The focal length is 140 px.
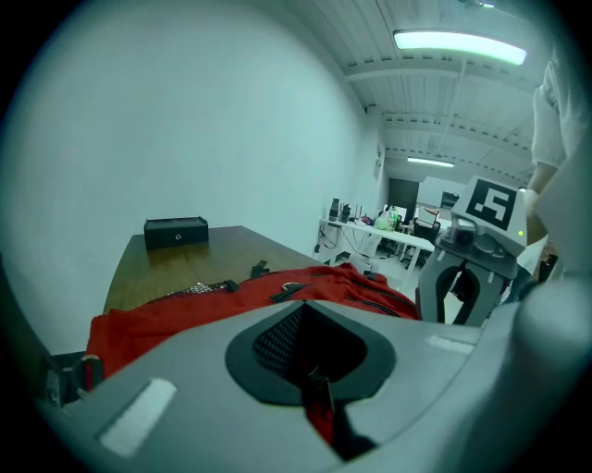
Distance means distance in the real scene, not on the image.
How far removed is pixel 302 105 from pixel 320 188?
2.569 ft

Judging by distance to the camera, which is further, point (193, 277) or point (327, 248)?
point (327, 248)

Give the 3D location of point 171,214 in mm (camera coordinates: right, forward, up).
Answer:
(-601, 524, 99)

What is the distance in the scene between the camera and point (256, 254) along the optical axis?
49.2cm

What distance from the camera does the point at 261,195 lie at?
889 millimetres

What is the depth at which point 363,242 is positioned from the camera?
1.836m

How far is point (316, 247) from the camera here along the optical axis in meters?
1.623

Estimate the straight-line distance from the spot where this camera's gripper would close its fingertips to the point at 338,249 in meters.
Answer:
2.038

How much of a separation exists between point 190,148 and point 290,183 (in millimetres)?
721

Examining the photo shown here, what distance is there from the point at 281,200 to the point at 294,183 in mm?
190

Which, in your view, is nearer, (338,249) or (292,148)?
(292,148)

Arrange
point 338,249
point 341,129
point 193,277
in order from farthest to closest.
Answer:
1. point 338,249
2. point 341,129
3. point 193,277

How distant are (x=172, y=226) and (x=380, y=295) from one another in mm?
681

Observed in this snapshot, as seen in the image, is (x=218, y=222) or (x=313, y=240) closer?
(x=218, y=222)

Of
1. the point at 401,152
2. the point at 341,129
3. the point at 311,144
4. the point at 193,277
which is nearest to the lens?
the point at 193,277

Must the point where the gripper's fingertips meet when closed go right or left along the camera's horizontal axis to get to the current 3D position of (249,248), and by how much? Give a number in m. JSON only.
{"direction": "left", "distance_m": 0.203}

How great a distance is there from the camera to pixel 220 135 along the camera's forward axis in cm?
57.5

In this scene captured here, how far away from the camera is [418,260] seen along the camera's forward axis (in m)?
2.351

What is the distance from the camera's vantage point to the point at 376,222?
1492 millimetres

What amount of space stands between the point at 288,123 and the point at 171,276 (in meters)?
1.113

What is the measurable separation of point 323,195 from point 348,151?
0.814 m

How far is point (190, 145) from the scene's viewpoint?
489 millimetres

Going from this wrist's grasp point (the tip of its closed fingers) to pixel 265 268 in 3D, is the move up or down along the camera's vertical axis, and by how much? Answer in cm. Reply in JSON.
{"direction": "down", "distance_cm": 4.7}

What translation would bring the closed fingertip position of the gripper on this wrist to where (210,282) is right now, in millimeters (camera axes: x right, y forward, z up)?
(-224, 191, -62)

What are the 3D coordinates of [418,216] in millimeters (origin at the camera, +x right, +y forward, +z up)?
(2147, 2042, 341)

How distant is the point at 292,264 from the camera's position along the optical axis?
0.461 metres

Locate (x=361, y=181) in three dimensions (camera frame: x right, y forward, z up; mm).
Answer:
(1018, 2079, 882)
